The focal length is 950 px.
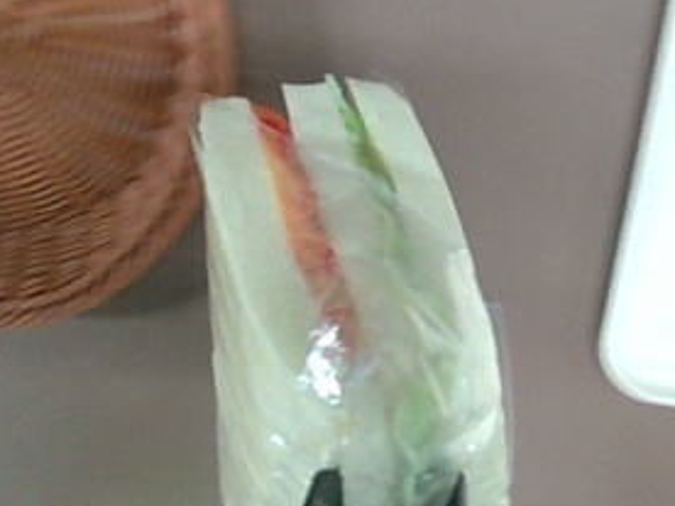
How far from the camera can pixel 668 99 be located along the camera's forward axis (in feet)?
1.440

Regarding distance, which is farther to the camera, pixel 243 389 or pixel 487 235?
pixel 487 235

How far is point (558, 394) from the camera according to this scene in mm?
518

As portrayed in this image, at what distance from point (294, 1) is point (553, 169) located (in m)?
0.153

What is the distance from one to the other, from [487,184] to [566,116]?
0.176 feet

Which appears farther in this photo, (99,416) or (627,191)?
(99,416)

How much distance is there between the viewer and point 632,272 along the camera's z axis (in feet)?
1.564

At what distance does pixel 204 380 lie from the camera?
0.562 m

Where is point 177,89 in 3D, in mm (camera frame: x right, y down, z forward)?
(-75, -79, 468)

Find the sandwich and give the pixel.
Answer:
[348, 338]

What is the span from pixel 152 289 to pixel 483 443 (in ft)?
1.301

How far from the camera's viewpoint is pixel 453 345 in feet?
0.564

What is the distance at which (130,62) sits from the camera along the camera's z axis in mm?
481

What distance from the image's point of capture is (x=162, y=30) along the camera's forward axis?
469 millimetres

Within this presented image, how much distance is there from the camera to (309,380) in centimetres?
16.4

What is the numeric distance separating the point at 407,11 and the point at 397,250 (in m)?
0.299

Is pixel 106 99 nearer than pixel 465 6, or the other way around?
pixel 465 6

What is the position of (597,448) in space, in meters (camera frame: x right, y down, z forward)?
(0.147, 0.110, 0.525)
